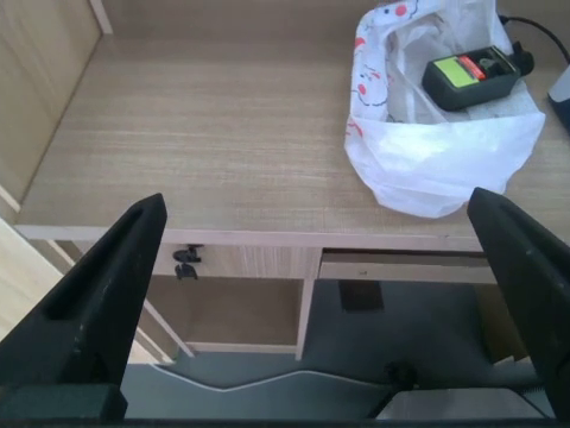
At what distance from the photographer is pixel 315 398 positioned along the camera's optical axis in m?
0.964

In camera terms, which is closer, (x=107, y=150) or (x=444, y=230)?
(x=444, y=230)

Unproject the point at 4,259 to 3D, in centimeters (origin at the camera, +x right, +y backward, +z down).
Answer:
(-33.9, -46.9, 5.5)

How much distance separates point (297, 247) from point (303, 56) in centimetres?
27.7

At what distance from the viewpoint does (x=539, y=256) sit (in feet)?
0.320

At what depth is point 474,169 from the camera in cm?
36.4

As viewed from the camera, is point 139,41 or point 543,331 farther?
point 139,41

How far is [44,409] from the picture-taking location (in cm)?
6.2

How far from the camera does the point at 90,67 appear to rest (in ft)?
1.736

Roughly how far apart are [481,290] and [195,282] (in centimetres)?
77.9

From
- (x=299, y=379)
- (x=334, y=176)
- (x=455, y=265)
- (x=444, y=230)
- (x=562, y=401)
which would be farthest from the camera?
(x=299, y=379)

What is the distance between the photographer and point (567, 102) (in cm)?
47.5

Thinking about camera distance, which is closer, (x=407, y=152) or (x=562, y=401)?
(x=562, y=401)

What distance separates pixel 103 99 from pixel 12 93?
4.48 inches

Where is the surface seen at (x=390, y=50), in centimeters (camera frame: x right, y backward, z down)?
(14.1, -53.7, -21.9)

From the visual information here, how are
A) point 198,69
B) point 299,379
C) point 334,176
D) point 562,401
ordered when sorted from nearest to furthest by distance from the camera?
point 562,401 < point 334,176 < point 198,69 < point 299,379

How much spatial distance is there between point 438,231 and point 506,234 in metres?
0.302

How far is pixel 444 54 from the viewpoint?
53.1 cm

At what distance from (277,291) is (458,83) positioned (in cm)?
67.3

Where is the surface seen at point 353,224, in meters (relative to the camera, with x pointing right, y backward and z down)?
(0.068, -0.399, 0.011)

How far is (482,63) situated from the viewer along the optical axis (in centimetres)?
48.7

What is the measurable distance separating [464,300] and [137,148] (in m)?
0.995

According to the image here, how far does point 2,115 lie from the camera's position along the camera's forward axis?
0.381 meters
